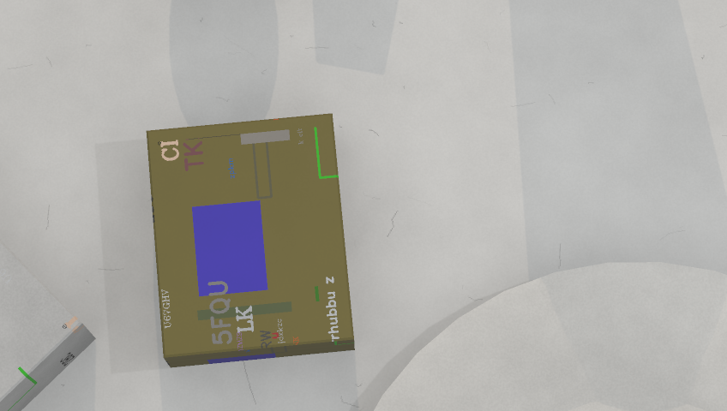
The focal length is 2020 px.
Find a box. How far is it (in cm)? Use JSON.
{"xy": [249, 241], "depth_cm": 76.2}
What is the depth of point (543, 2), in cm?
81.2
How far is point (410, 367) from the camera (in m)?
0.763
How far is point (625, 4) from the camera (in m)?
0.812
